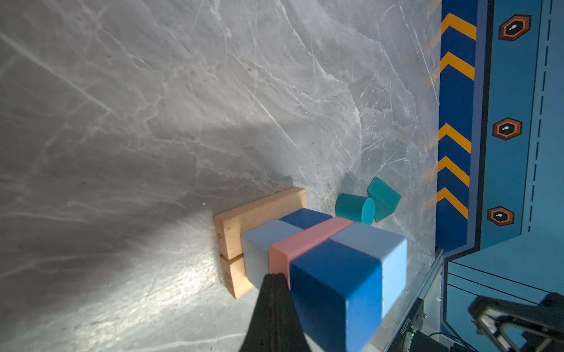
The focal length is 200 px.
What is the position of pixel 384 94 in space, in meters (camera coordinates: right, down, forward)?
(0.156, -0.104, 0.280)

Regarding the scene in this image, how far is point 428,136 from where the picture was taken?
0.425 metres

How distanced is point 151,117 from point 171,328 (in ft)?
0.383

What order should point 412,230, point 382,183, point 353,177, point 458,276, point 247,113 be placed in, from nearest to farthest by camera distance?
1. point 247,113
2. point 353,177
3. point 382,183
4. point 412,230
5. point 458,276

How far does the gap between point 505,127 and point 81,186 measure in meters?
0.720

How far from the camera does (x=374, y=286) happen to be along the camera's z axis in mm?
85

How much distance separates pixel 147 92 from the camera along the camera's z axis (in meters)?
0.104

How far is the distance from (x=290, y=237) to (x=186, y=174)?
0.071 metres

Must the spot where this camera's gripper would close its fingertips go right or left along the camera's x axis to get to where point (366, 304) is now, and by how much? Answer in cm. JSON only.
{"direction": "right", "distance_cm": 3.8}

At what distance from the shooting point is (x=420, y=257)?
44.2 cm

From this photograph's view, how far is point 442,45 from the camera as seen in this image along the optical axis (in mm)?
502

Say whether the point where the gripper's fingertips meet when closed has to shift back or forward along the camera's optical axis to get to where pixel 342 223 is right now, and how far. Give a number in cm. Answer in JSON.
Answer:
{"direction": "forward", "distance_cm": 3.1}

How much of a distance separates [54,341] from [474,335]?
904mm

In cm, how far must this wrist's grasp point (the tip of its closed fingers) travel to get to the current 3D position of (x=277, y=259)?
1.1

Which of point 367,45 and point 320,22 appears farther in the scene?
point 367,45

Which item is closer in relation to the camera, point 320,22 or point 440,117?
point 320,22

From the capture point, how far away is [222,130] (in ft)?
0.430

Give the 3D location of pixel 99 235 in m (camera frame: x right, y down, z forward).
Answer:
(-0.085, 0.028, 0.095)

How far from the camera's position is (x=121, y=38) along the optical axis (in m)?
0.096

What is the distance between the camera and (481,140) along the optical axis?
483 mm

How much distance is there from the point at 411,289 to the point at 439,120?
0.414m

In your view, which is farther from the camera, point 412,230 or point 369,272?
point 412,230

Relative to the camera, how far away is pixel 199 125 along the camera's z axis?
12.1 centimetres

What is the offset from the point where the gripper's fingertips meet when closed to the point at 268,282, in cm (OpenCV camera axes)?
(-0.2, -0.7, -0.9)

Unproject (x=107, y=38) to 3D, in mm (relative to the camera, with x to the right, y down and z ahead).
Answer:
(-79, -59, 93)

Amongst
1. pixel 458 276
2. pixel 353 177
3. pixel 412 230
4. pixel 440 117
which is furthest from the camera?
pixel 458 276
